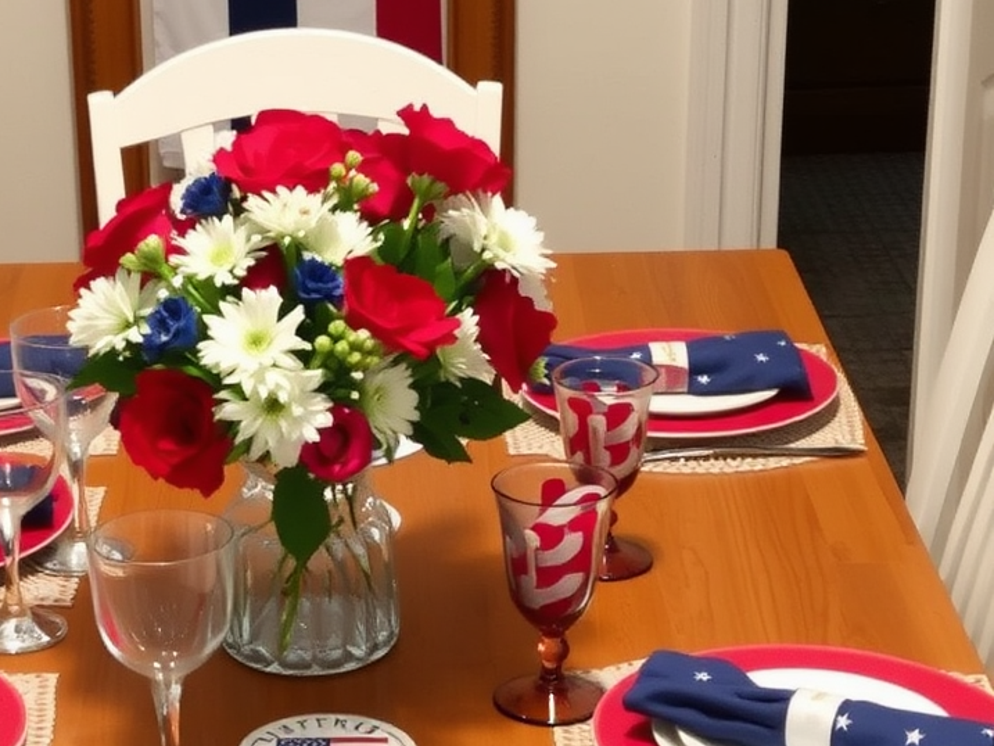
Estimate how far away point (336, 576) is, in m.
1.40
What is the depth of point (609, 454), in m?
1.44
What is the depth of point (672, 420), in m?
1.74
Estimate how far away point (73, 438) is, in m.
1.55
